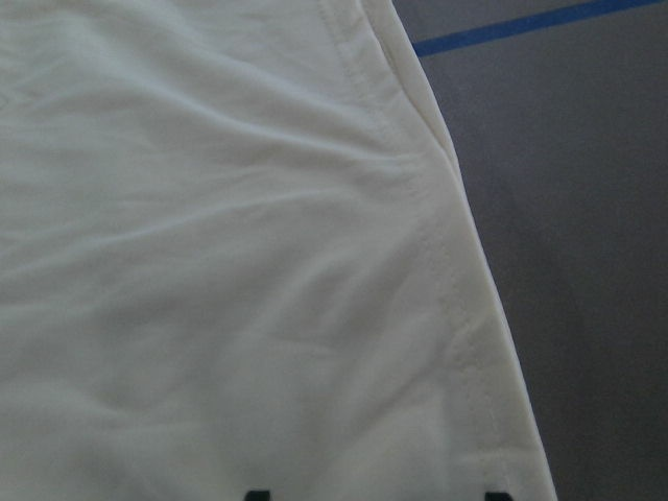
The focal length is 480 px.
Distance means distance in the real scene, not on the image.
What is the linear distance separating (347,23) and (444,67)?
0.177ft

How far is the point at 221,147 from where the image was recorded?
8.55 inches

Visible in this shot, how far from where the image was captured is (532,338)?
174mm

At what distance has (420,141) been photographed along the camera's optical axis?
20.3cm

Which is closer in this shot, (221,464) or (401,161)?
(221,464)

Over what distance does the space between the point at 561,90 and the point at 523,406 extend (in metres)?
0.143

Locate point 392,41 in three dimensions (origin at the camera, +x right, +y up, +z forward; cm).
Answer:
(2.7, 9.9, 23.0)

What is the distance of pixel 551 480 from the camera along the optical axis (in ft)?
0.496

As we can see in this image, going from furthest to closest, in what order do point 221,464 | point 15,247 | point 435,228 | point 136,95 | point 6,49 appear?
point 6,49 > point 136,95 > point 15,247 > point 435,228 > point 221,464

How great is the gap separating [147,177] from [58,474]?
12.0cm

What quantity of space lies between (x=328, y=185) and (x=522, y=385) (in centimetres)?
10.6

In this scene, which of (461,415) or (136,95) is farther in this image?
(136,95)

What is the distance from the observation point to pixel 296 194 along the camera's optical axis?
20.3 cm

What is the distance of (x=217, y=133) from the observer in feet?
0.724

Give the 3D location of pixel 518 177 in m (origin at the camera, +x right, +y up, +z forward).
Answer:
(0.076, 0.030, 0.201)

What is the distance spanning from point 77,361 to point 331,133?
13.7cm

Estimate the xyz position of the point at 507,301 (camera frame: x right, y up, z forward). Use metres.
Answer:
(0.064, -0.020, 0.180)

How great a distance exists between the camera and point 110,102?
234 mm

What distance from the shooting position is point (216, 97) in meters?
0.231

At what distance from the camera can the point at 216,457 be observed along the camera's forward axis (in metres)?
0.161

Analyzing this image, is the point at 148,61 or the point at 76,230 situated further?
the point at 148,61

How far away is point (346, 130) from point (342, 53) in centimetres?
4.6

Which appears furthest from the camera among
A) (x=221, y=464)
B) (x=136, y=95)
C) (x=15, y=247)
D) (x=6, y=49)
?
(x=6, y=49)
